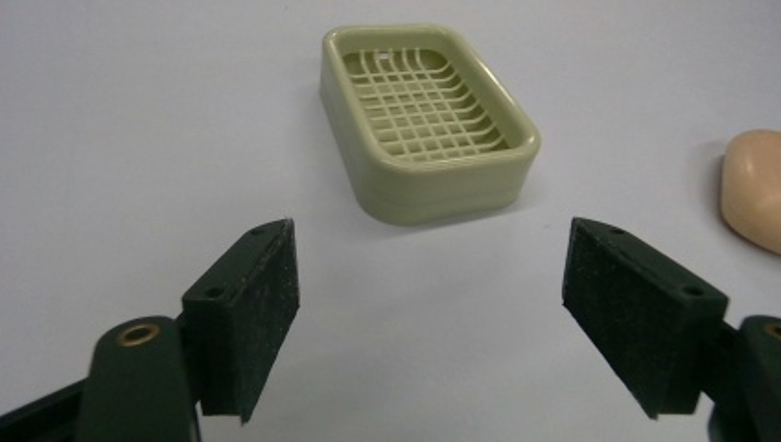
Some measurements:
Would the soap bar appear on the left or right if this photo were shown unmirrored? right
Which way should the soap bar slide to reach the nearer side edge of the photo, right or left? right
